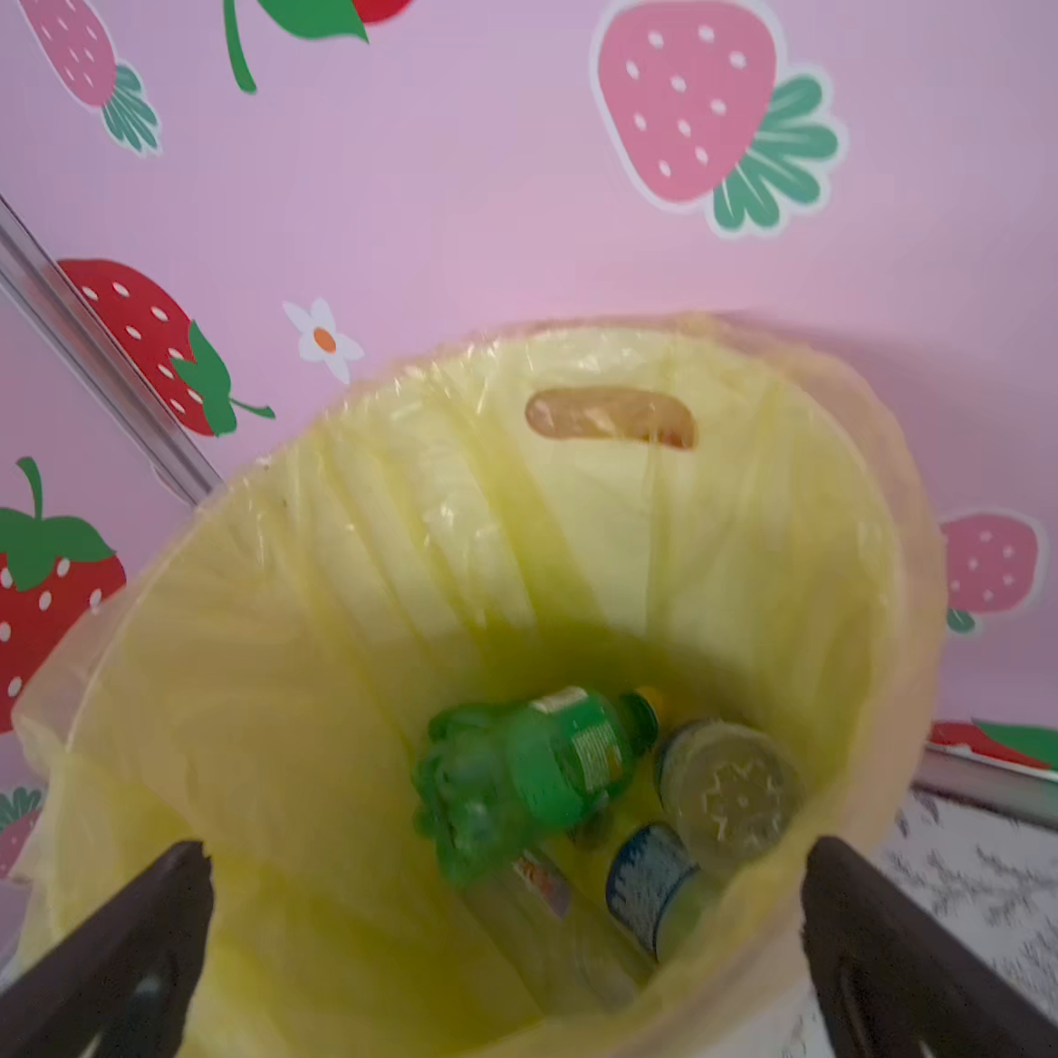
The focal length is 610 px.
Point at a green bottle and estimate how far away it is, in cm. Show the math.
Position in the image: (520, 767)
Opposite edges: (414, 821), (647, 693)
Size in the image = √((647 − 414)² + (821 − 693)²) = 266 px
True size ≈ 15.6 cm
Depth = focal length × true size / size in the image = 610 × 15.6 / 266 = 35.8 cm
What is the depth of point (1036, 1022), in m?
0.061
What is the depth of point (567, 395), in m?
0.286
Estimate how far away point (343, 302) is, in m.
0.387
